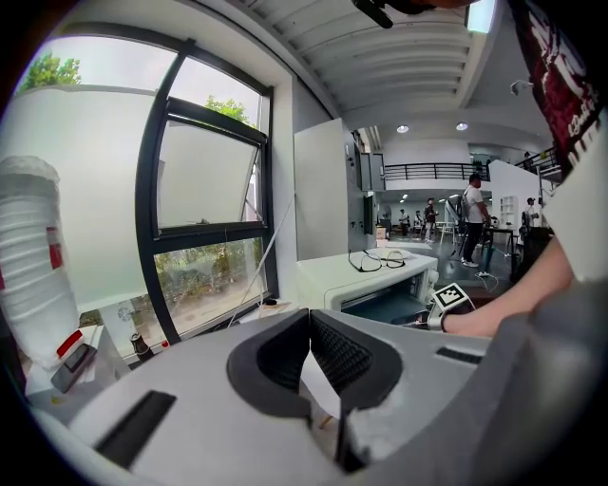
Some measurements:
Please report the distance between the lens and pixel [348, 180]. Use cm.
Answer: around 90.0 cm
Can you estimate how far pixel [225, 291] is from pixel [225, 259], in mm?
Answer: around 284 mm
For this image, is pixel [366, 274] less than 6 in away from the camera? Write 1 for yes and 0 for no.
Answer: 0
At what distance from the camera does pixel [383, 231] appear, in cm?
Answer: around 492.4 cm
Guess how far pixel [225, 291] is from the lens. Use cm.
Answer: around 107.8 cm
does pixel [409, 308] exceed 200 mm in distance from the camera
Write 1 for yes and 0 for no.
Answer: 1
